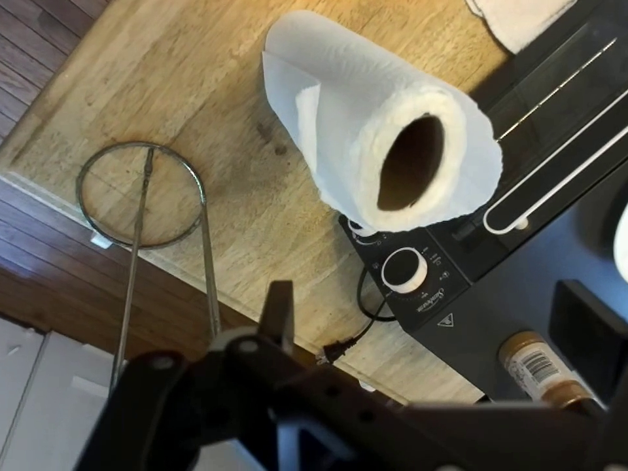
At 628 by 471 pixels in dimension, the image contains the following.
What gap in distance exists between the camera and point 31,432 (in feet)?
4.603

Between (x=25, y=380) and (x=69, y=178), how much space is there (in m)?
1.293

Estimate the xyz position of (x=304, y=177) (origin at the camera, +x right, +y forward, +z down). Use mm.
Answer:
(-10, 543, -65)

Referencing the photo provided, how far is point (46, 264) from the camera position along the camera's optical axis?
5.055 feet

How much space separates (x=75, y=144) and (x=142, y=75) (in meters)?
0.094

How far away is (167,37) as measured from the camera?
0.440m

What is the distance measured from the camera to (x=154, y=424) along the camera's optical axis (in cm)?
9.0

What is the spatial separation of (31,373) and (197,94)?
1421mm

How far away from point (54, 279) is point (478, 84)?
148.6 cm

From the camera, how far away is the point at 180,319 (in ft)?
5.814

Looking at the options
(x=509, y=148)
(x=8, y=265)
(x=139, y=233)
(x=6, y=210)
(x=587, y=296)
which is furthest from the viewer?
(x=8, y=265)

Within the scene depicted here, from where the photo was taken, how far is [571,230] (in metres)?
0.387

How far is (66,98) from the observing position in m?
0.450

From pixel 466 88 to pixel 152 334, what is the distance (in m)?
1.566

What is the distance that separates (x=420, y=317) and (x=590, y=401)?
14.8 centimetres

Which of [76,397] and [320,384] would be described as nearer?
[320,384]

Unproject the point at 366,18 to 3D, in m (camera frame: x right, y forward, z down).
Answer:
(0.051, 0.465, -0.210)

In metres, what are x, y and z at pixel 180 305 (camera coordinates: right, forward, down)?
(-0.474, 1.736, 0.252)

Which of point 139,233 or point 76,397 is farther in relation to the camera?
point 76,397

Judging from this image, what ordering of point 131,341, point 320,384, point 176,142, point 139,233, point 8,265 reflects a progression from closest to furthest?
point 320,384 < point 176,142 < point 139,233 < point 8,265 < point 131,341

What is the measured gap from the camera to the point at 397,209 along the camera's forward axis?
0.273 m

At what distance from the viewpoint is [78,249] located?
1532 millimetres

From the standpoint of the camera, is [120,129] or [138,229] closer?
[120,129]
